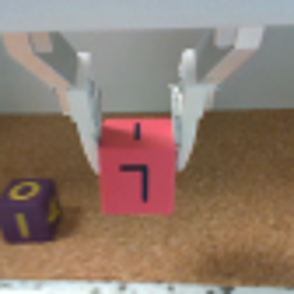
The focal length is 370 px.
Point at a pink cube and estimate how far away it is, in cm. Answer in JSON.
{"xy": [141, 180], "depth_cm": 17.4}
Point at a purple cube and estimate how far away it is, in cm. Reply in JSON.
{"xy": [29, 208], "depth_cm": 24.8}
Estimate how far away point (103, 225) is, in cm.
27.8
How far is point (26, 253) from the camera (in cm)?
25.7
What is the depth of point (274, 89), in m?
0.46
